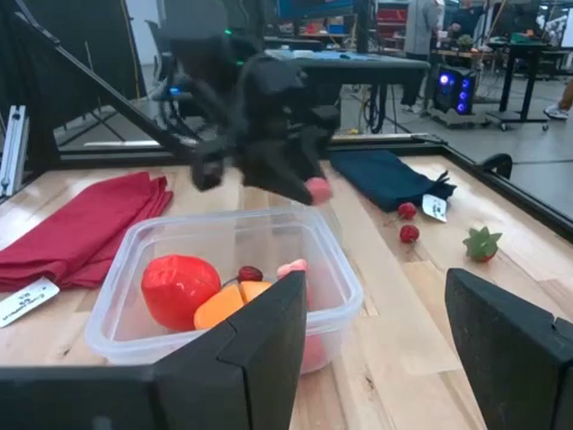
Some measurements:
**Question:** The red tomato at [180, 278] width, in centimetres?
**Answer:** about 5.1 cm

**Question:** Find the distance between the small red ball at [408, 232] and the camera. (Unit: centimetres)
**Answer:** about 46.1 cm

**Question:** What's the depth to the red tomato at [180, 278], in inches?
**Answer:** about 11.7 in

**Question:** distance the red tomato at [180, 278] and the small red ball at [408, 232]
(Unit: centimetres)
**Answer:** about 26.4 cm

